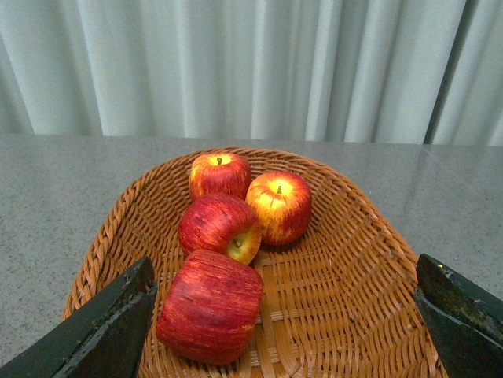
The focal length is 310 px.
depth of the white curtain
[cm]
Around 56.7 cm.
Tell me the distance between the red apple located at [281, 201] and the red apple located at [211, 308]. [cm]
Around 13.2 cm.
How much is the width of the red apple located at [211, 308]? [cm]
Around 5.7 cm.
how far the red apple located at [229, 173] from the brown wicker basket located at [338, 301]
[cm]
Around 15.7 cm.
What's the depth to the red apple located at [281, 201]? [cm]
Around 28.9 cm.
